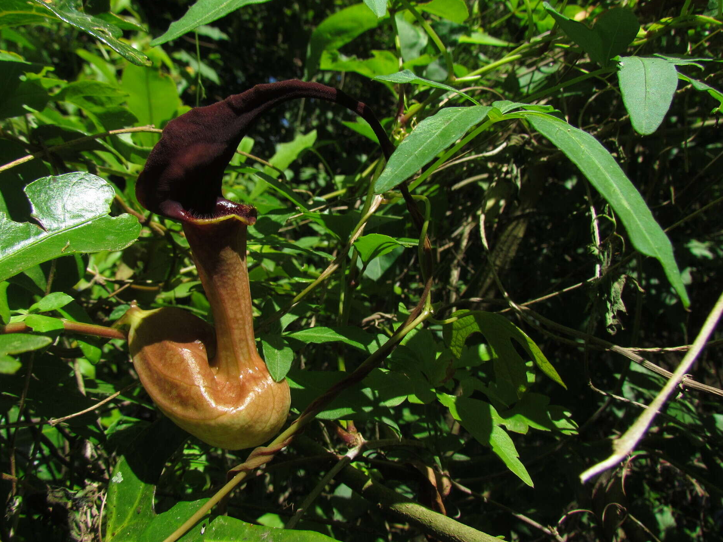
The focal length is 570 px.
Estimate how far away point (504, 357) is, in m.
0.213
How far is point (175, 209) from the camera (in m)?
0.195
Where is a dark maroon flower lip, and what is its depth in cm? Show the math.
Position in the image: (214, 147)
Opposite edges: (137, 197), (336, 89)
Apparent size = sqrt((336 - 137)^2 + (197 - 89)^2) = 226 px
Real size: about 7.7 cm
Distance = focal length * real size / apparent size = 570 * 7.7 / 226 = 19.4 cm
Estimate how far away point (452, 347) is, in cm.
21.9
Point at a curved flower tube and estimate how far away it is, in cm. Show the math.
Position in the image: (218, 249)
Opposite edges: (202, 438), (231, 96)
Apparent size = sqrt((231 - 202)^2 + (438 - 96)^2) = 343 px
Real size: about 11.7 cm
Distance = focal length * real size / apparent size = 570 * 11.7 / 343 = 19.4 cm
